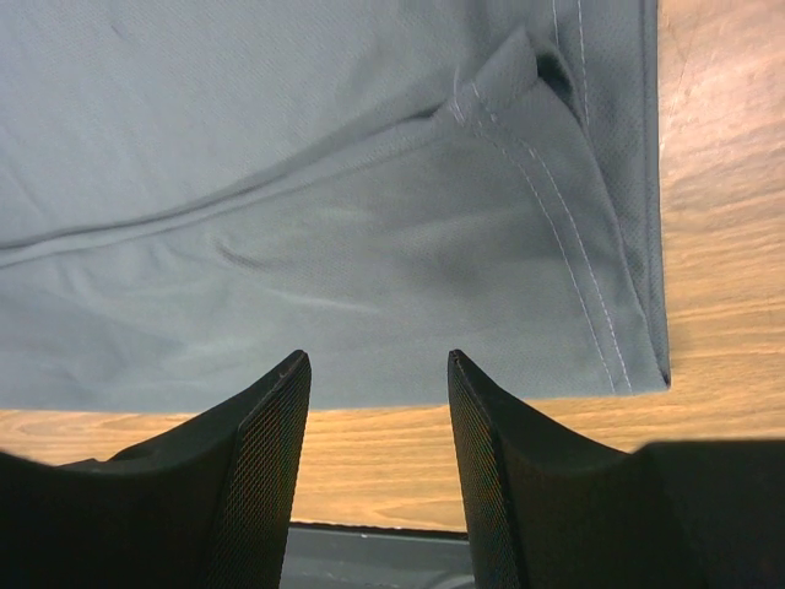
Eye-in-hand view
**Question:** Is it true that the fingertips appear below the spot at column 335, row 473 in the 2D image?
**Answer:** no

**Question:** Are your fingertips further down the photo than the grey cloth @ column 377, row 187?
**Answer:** yes

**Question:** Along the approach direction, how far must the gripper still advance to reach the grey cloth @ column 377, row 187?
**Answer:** 61 mm

